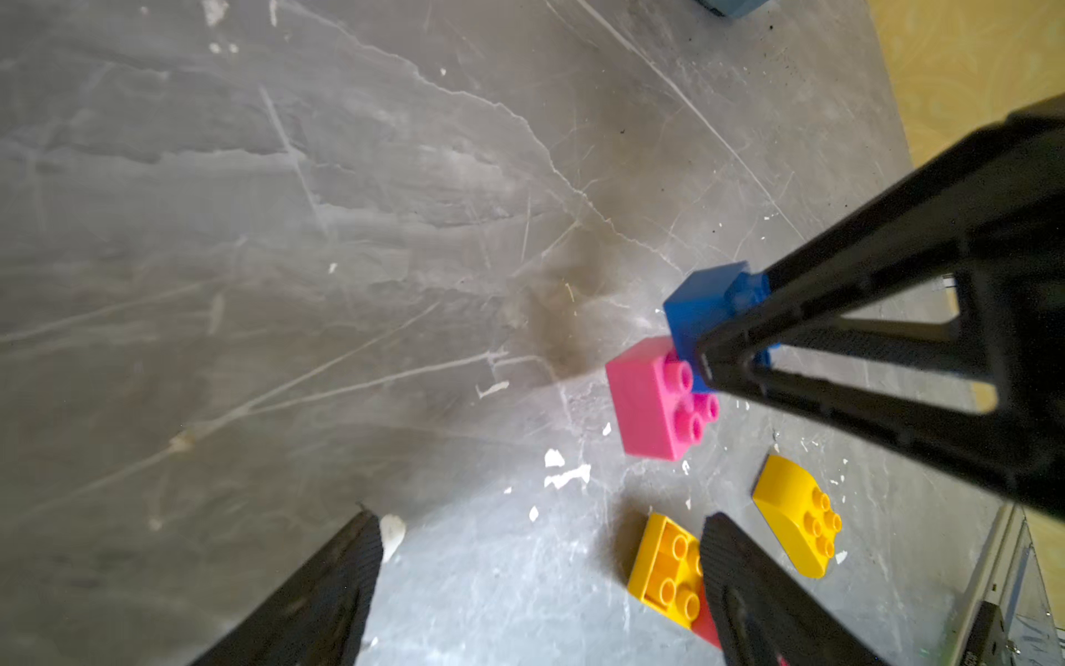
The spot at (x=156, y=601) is 0.000 m above the work surface.
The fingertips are 0.047 m off the work surface.
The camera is 0.137 m above the work surface.
